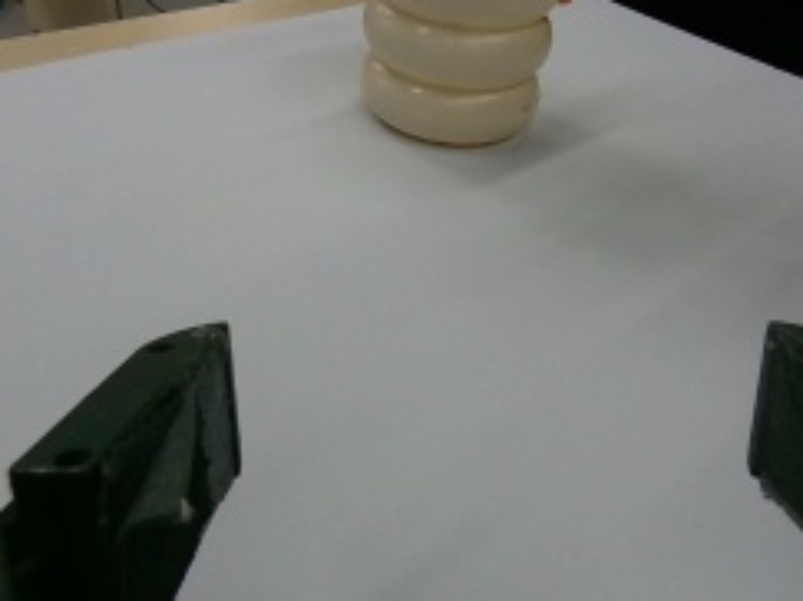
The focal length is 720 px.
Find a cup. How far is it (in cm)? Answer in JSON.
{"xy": [457, 21], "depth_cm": 34.7}
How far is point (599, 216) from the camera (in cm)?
36.4
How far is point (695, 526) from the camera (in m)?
0.230
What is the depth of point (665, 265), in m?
0.337
